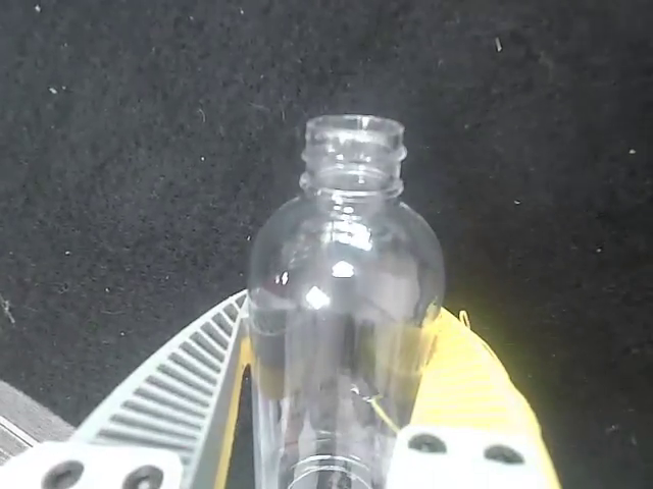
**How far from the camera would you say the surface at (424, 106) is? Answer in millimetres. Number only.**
124

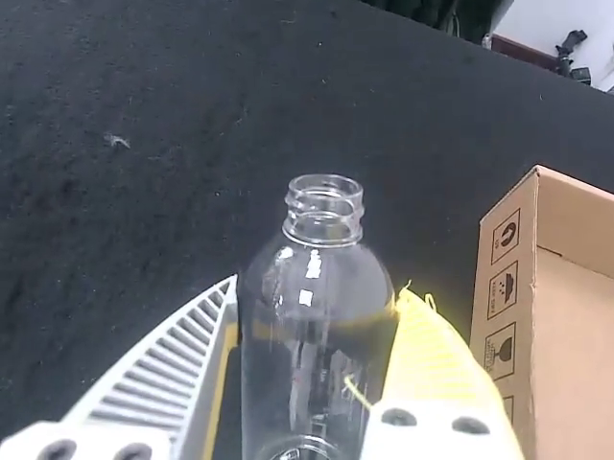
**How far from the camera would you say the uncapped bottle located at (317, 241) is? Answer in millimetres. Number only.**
113

